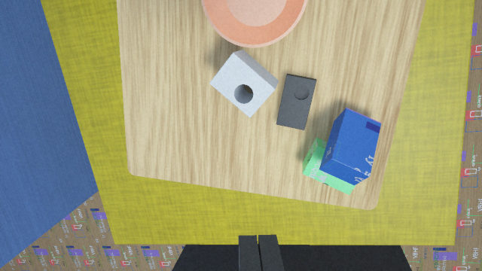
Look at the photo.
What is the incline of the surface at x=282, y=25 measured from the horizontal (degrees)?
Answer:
51
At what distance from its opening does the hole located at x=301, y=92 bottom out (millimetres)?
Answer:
5
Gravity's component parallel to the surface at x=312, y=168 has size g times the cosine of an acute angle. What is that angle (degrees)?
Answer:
90
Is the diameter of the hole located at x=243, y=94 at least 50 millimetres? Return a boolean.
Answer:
False
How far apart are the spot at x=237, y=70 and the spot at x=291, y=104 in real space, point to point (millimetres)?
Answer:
100
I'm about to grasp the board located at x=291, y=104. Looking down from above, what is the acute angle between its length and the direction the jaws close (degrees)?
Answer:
80
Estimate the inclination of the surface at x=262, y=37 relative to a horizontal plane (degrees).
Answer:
52
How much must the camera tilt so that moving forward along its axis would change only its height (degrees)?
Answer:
21
